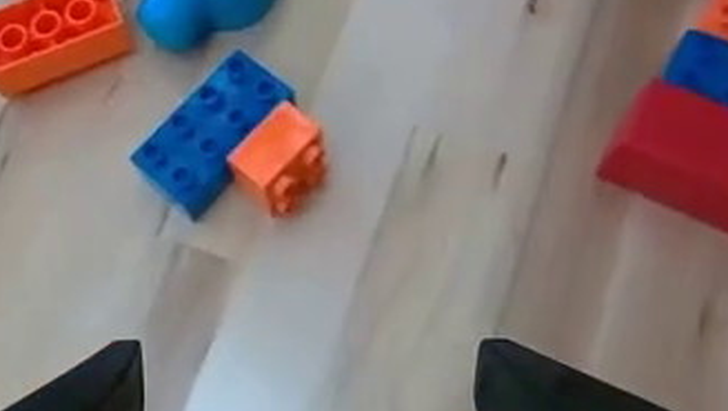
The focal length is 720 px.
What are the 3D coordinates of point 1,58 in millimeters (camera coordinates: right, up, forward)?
(-157, 64, 294)

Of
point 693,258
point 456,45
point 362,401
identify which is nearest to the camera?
point 362,401

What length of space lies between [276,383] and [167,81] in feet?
0.460

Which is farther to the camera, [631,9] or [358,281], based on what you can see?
[631,9]

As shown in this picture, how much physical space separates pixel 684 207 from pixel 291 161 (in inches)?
5.78

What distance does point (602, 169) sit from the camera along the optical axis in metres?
0.291

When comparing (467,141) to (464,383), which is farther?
(467,141)

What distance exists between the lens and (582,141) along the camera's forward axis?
0.304 metres

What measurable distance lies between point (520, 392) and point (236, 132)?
206 millimetres

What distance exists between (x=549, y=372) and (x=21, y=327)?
0.240 meters

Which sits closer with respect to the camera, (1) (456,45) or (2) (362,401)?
(2) (362,401)

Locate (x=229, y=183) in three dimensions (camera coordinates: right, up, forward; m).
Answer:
(-0.056, 0.009, 0.294)

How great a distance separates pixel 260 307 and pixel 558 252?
11.5 cm

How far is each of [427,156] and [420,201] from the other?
0.019m

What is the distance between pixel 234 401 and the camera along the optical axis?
0.264 m

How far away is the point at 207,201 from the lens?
282mm

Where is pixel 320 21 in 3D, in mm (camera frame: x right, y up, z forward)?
(-20, 80, 322)

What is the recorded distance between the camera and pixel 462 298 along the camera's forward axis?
0.280 metres

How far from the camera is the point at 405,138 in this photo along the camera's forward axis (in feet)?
0.993

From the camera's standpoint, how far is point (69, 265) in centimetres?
28.0

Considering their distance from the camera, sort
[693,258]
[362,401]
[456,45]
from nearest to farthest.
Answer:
[362,401], [693,258], [456,45]

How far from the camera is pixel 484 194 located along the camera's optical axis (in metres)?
0.295

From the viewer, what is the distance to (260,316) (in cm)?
27.5
